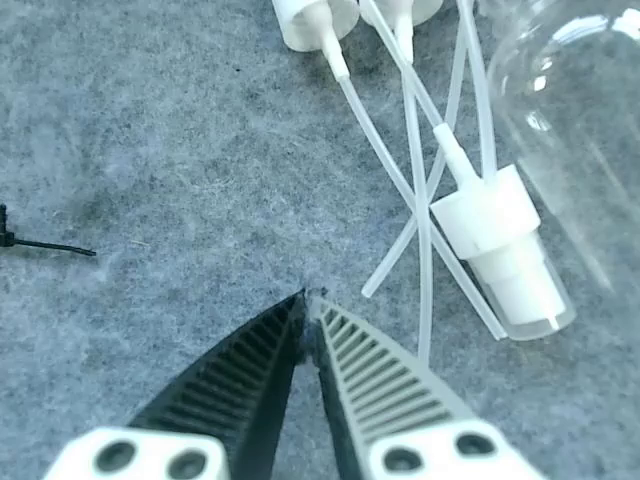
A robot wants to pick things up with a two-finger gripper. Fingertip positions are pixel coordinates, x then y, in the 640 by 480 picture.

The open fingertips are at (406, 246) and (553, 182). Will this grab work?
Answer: Yes

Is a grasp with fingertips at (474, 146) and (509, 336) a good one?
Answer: No

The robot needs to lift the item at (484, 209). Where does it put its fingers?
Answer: [[407, 265], [568, 196]]

